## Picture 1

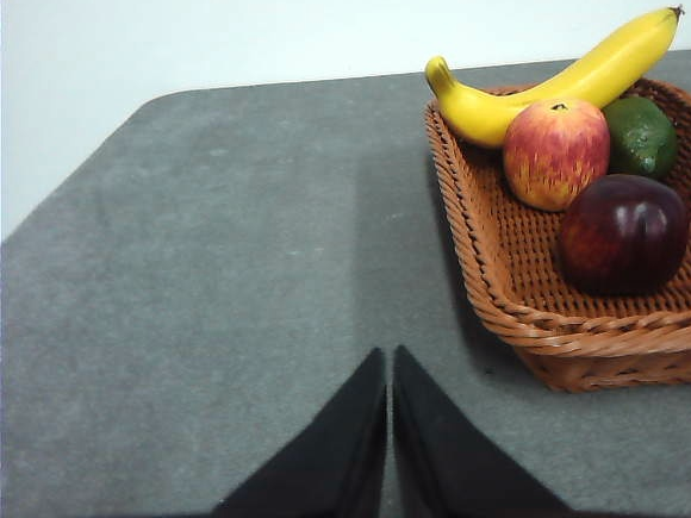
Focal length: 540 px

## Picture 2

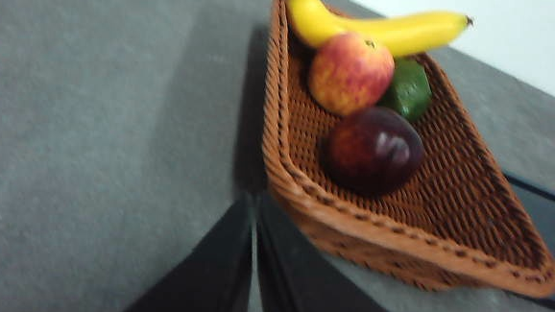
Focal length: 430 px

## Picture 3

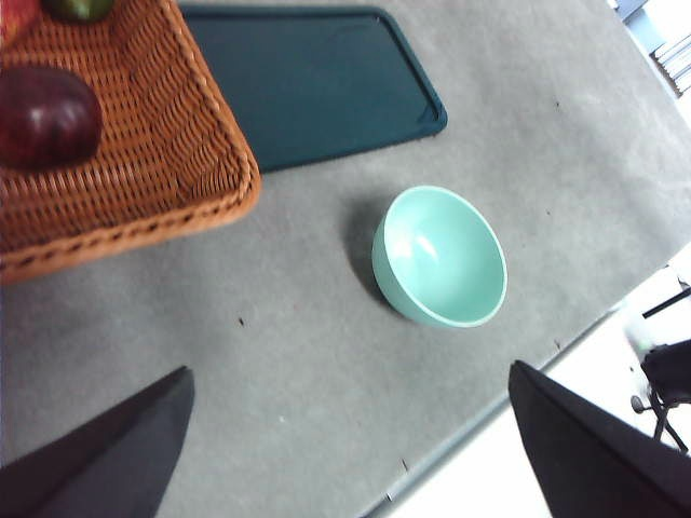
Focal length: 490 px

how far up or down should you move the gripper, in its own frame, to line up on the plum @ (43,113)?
The TCP, moving up or down in the tool frame to center on the plum @ (43,113), needs to go 0.052 m up.
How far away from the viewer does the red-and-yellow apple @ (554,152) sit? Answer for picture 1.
The red-and-yellow apple @ (554,152) lies at roughly 0.339 m from the camera.
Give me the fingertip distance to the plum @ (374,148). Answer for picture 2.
The distance separating the plum @ (374,148) from the fingertips is 0.178 m.
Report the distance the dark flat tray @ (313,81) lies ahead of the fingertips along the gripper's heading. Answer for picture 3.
Looking down the gripper's axis, the fingertips are behind the dark flat tray @ (313,81) by 0.391 m.
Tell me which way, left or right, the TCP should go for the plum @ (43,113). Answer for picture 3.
Compared with the jaws, the plum @ (43,113) is off to the left.
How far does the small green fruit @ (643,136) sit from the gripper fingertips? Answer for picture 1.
Measured at the fingertips, my distance to the small green fruit @ (643,136) is 0.305 m.
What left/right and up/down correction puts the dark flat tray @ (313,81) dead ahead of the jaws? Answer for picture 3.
Before approaching the dark flat tray @ (313,81), the arm must first move 0.039 m to the left and 0.067 m up.
